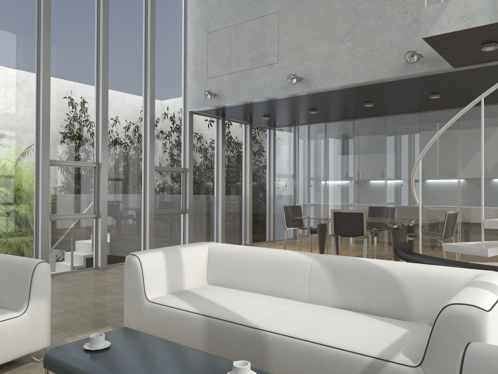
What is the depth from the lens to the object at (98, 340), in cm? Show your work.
Edges: (89, 340), (105, 340)
Real span across the line of sight ≈ 8.1 cm
Span in pixels = 105 − 89 = 16 px
Focal length ≈ 430 px
Depth = focal length × real span ÷ span in pixels = 430 × 8.1 ÷ 16 = 217.7 cm
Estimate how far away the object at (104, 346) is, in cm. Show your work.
Edges: (83, 346), (111, 343)
Real span across the line of sight ≈ 14.4 cm
Span in pixels = √((111 − 83)² + (346 − 343)²) = 28 px
Depth = focal length × real span ÷ span in pixels = 430 × 14.4 ÷ 28 = 221.1 cm
